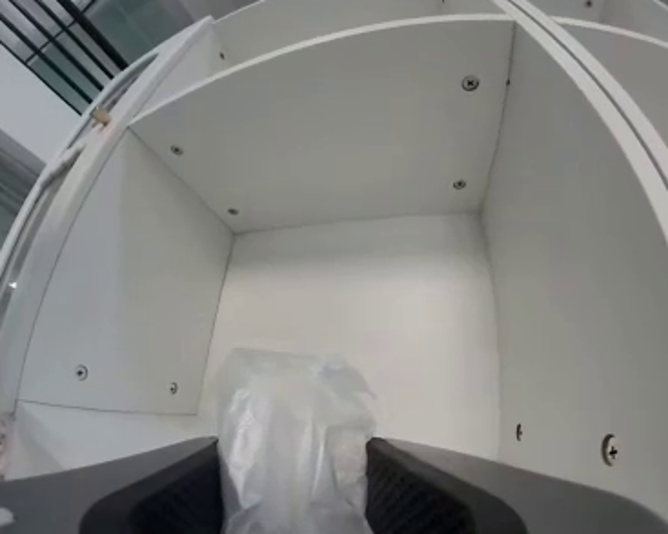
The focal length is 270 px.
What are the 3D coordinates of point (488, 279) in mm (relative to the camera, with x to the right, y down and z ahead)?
(188, 13, 316)

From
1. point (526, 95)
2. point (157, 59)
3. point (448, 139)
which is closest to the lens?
point (526, 95)

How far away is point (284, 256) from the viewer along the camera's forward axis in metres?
0.409

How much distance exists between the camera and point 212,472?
0.066 meters

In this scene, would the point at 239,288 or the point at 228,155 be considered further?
the point at 239,288

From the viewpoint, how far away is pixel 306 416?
0.272 feet

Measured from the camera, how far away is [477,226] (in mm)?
350

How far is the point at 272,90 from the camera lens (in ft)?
0.765

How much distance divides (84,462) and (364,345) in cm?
33.2

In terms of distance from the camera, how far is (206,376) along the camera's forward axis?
0.352 m

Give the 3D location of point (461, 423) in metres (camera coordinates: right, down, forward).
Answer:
(0.139, 0.162, 0.254)

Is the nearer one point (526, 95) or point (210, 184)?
point (526, 95)

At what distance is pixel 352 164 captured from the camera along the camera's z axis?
1.028ft

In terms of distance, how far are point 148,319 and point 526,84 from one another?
1.400 feet

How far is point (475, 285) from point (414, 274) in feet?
0.250

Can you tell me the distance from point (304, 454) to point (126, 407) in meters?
0.276

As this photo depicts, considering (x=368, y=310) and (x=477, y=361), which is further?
(x=368, y=310)

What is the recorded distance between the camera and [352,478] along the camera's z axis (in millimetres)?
79

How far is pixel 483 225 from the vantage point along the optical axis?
1.140ft

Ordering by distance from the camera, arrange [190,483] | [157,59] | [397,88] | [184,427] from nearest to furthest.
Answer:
1. [190,483]
2. [397,88]
3. [184,427]
4. [157,59]

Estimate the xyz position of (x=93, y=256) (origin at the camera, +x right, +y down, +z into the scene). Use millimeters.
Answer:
(-237, -16, 215)

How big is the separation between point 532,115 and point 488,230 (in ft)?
0.561

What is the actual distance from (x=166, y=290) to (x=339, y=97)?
0.293m
